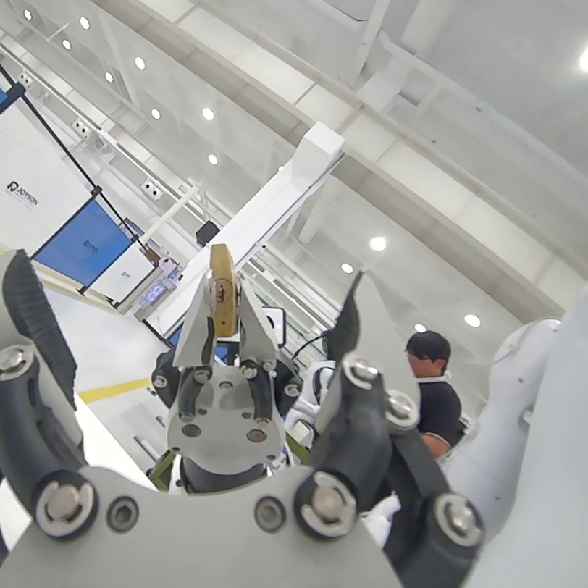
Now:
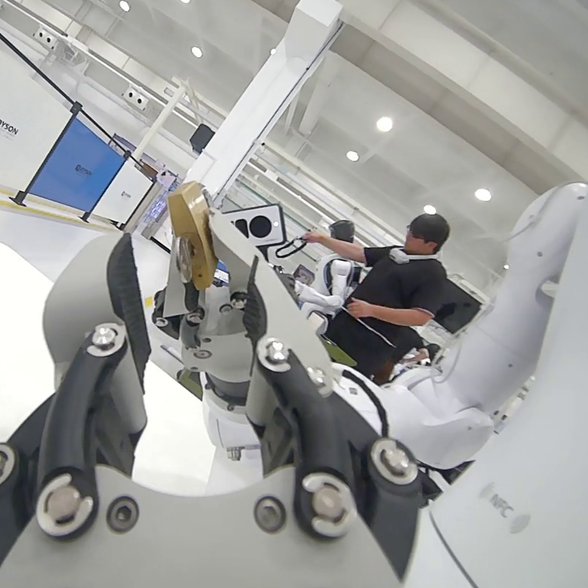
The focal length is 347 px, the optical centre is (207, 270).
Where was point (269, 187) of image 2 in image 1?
[266, 287]
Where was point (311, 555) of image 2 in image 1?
on the gripper
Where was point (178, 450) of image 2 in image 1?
hidden
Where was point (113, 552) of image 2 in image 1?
on the gripper
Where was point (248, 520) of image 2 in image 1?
on the gripper
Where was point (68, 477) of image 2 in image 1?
on the gripper
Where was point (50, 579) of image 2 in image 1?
on the gripper
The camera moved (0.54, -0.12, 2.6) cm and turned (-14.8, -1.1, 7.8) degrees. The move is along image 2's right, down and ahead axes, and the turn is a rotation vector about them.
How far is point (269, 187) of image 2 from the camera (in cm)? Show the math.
Same point in image 1: (266, 287)
Lens distortion: small
Corrected for the turn = (266, 287) rotated by (14.8, 1.1, -7.8) degrees = (270, 187)
Parallax in x = 270 - 269 = 1 px, too small to triangulate
Depth ≈ 705.9 cm
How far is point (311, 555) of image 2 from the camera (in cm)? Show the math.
Same point in image 1: it moves with the camera, so can't triangulate
Depth ≈ 5.8 cm
